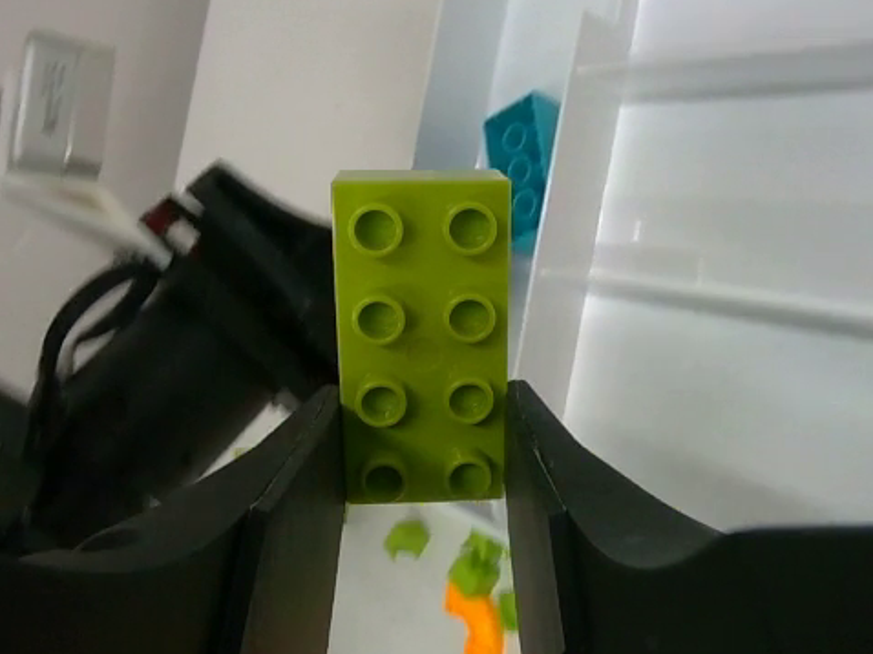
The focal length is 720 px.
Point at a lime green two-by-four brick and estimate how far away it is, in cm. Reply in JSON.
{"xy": [417, 337], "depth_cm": 13.3}
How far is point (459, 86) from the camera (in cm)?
34.8
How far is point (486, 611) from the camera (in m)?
0.326
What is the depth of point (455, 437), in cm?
13.8
